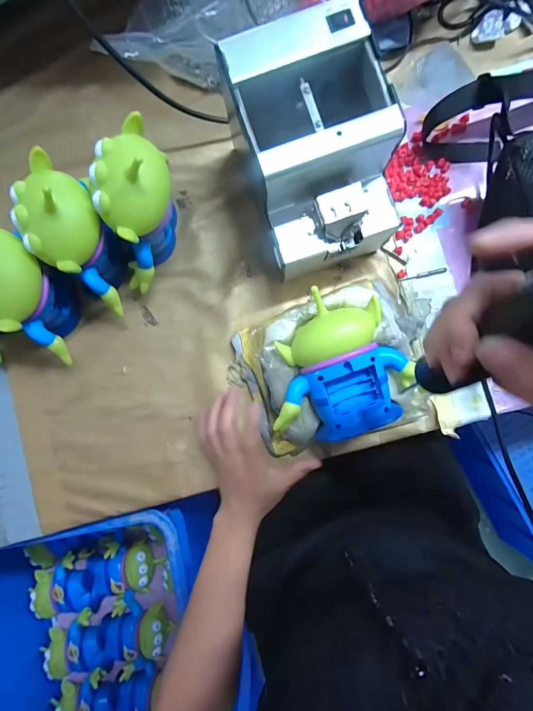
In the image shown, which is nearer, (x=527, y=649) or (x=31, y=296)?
(x=527, y=649)

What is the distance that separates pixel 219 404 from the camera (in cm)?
36.2

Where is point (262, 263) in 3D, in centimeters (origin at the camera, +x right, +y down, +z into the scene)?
(-0.4, -11.2, 41.9)

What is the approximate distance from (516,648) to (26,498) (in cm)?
49.4

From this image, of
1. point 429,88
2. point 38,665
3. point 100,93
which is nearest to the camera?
point 429,88

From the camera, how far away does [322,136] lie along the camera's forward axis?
284 millimetres

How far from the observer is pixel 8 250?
0.319 meters

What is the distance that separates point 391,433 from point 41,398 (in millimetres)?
429

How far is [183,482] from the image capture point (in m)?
0.411

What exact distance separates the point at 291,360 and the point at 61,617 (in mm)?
918

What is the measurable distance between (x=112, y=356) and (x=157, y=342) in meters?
0.057

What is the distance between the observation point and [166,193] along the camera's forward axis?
0.339 m

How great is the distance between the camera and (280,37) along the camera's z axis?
0.957ft

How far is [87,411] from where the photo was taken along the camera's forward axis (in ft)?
1.382

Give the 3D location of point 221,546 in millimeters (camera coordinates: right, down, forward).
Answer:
(-46, 196, 356)

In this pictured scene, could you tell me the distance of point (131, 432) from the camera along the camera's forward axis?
1.378ft

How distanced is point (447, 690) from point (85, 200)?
0.436 meters

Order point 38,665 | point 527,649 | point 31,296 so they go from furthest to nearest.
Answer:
point 38,665, point 31,296, point 527,649

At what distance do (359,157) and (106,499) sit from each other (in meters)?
0.471

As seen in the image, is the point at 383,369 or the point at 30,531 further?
the point at 30,531

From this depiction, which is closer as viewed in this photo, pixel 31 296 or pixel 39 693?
pixel 31 296

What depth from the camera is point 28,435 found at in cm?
42.6

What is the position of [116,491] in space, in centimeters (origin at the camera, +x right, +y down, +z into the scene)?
(-18.1, 16.4, 41.7)
